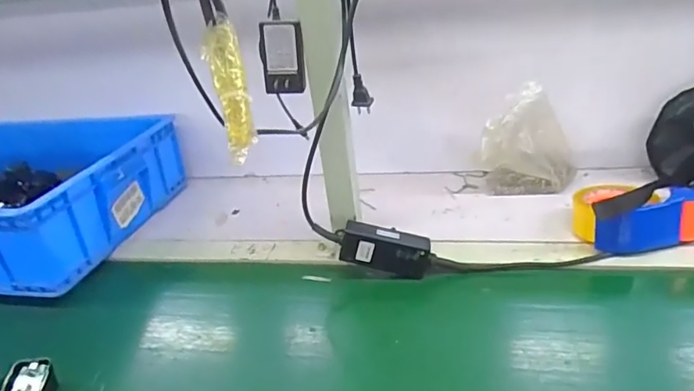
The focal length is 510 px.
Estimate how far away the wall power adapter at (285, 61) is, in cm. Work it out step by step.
Edge pixels: (279, 20), (285, 93)
Real span ≈ 8.7 cm
Apparent span = √((285 - 279)² + (93 - 20)²) = 73 px
Distance from the camera = focal length · real span / apparent span = 510 · 8.7 / 73 = 60.8 cm
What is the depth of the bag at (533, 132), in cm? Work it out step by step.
Edge pixels: (529, 81), (529, 194)
Real span ≈ 18.0 cm
Apparent span = 194 - 81 = 113 px
Distance from the camera = focal length · real span / apparent span = 510 · 18.0 / 113 = 81.2 cm
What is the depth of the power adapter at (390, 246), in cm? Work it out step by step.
Edge pixels: (342, 238), (430, 261)
Real span ≈ 12.1 cm
Apparent span = √((430 - 342)² + (261 - 238)²) = 91 px
Distance from the camera = focal length · real span / apparent span = 510 · 12.1 / 91 = 67.8 cm
